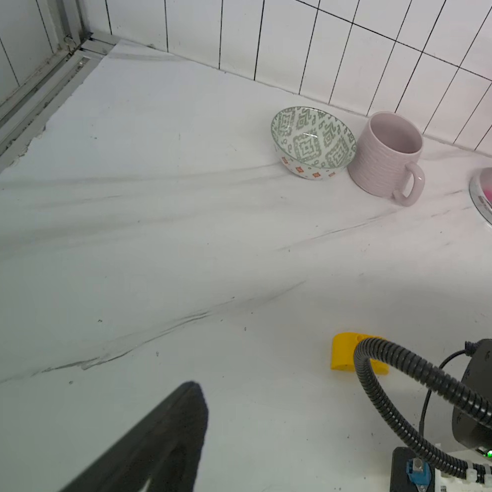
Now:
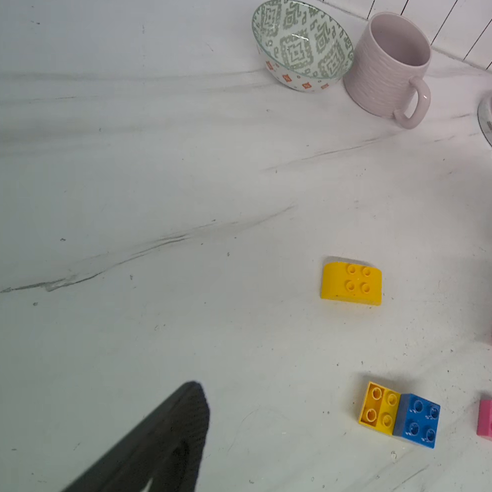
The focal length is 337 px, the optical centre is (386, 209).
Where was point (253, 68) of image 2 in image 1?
[270, 162]
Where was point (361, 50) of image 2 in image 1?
[362, 142]
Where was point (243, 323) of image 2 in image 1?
[258, 396]
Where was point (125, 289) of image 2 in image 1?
[151, 366]
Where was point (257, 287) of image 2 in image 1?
[271, 360]
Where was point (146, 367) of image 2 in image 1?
hidden
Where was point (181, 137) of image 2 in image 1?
[207, 224]
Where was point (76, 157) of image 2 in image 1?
[117, 246]
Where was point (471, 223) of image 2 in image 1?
[471, 291]
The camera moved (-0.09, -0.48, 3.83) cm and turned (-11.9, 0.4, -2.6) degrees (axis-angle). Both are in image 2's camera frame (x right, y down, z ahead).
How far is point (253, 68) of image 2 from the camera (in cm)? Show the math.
Match in image 1: (270, 162)
Lens distortion: small, but non-square pixels can throw off triangulation
Depth: about 40.1 cm
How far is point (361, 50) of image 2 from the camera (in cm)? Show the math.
Match in image 1: (362, 142)
Lens distortion: small, but non-square pixels can throw off triangulation
Depth: about 40.6 cm
